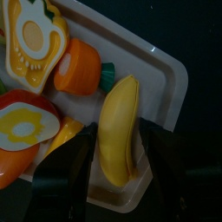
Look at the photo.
<question>Is the surface at (x=27, y=32) in front of the surface at (x=138, y=24), as seen from the camera? Return a boolean.</question>
<answer>true</answer>
<question>Figure out whether the surface at (x=79, y=104) or the banana at (x=117, y=131) is nearer the camera.</question>
<answer>the banana at (x=117, y=131)</answer>
<question>Let me know the depth of the surface at (x=190, y=119).</question>
<answer>approx. 0.164 metres</answer>
<question>Is the surface at (x=90, y=15) less than 0.06 metres from the camera? Return a boolean.</question>
<answer>false</answer>
<question>In this picture, how far from the camera is the surface at (x=22, y=70)?</question>
<answer>approx. 0.116 metres</answer>
